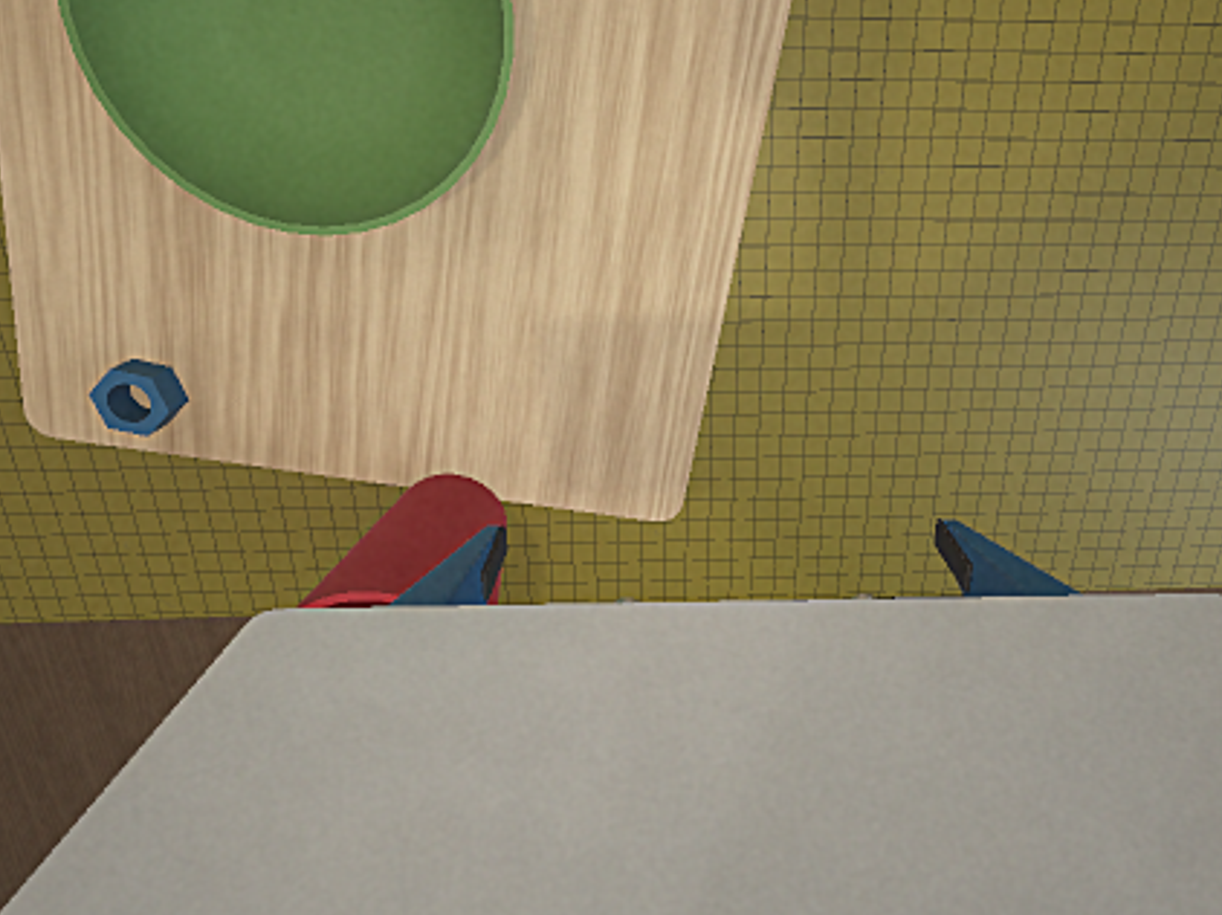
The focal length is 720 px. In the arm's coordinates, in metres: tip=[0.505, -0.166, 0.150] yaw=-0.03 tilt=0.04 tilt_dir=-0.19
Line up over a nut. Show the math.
Nut: at (128, 406)
Where the gripper would land: (683, 335)
Gap right in the image ≈ -0.224 m
Gap up in the image ≈ -0.024 m
Image right, in the arm's axes = (cos(yaw), sin(yaw)) = (cos(-0.03), sin(-0.03)) = (1.000, -0.030)
Image up, in the arm's axes = (-sin(yaw), cos(yaw)) = (0.030, 1.000)
Move = gap right × image right + gap up × image up = -0.224 × (1.000, -0.030) + (-0.024) × (0.030, 1.000) = (-0.225, -0.017) m
Target = tip + move = (0.505, -0.166) + (-0.225, -0.017) = (0.280, -0.183) m
Distance to move = √((-0.225)² + (-0.017)²) = 0.226 m
Already lined up (within 0.02 m)? 0.226 ≥ 0.02, so no
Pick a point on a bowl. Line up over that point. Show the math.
Bowl: at (285, 10)
Where the gripper would land: (683, 335)
Gap right in the image ≈ -0.138 m
Gap up in the image ≈ 0.122 m
Image right, in the arm's axes = (cos(yaw), sin(yaw)) = (cos(-0.03), sin(-0.03)) = (1.000, -0.030)
Image up, in the arm's axes = (-sin(yaw), cos(yaw)) = (0.030, 1.000)
Move = gap right × image right + gap up × image up = -0.138 × (1.000, -0.030) + 0.122 × (0.030, 1.000) = (-0.134, 0.126) m
Target = tip + move = (0.505, -0.166) + (-0.134, 0.126) = (0.371, -0.040) m
Distance to move = √((-0.134)² + 0.126²) = 0.184 m
Already lined up (within 0.02 m)? 0.184 ≥ 0.02, so no
